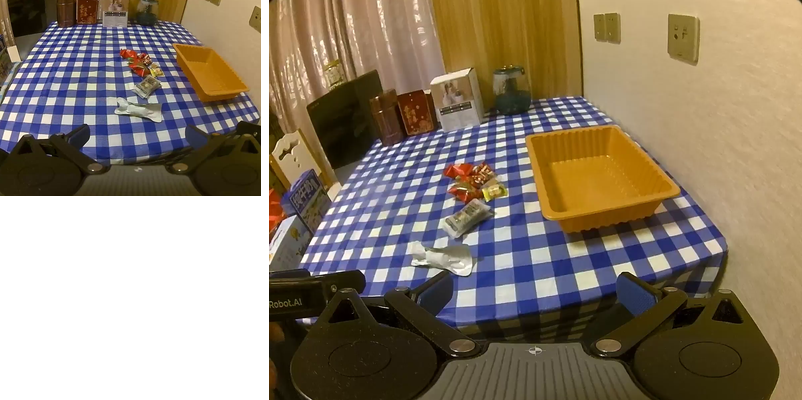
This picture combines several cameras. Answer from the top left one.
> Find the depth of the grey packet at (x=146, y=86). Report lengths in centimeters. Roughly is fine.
roughly 41 centimeters
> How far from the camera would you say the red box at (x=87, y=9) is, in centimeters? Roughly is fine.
roughly 67 centimeters
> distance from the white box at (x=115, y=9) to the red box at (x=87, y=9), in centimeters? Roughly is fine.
roughly 16 centimeters
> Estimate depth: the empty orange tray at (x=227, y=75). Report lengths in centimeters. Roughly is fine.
roughly 49 centimeters
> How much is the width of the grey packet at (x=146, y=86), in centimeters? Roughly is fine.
roughly 4 centimeters
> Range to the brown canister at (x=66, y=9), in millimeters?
roughly 621 millimeters
